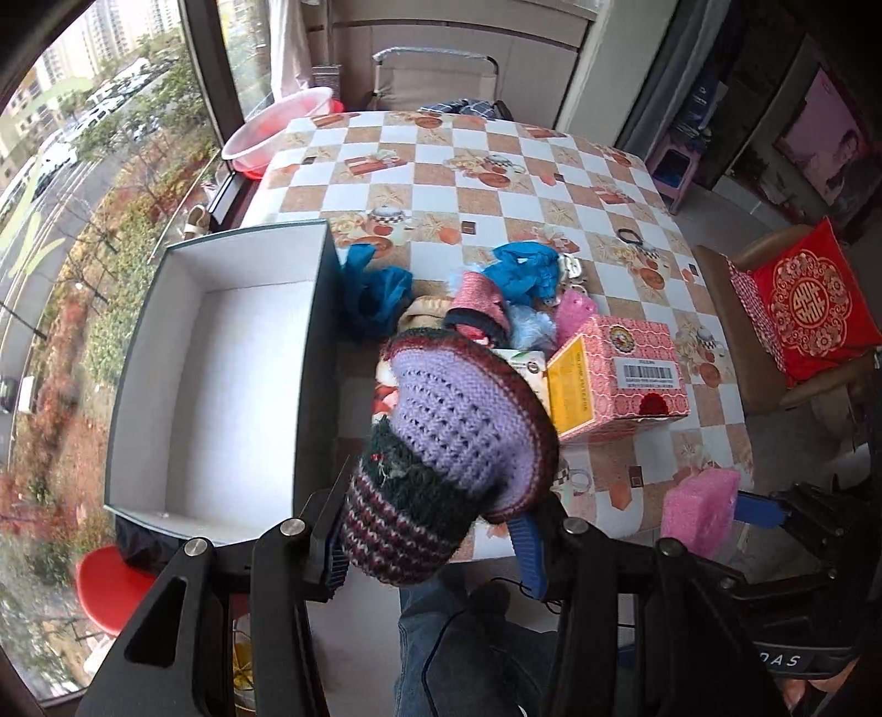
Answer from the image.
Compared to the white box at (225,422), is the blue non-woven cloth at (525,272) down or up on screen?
up
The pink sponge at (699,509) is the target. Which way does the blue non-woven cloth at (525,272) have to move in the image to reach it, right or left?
right
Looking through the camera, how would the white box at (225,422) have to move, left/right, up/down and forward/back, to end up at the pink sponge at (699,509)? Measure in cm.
34.3 cm right / 1.3 cm down / 19.6 cm back
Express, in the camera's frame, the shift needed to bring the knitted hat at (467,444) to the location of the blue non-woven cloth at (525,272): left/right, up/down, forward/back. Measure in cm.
9.1 cm right / 12.7 cm up / 26.7 cm forward
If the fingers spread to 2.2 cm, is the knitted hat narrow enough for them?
no
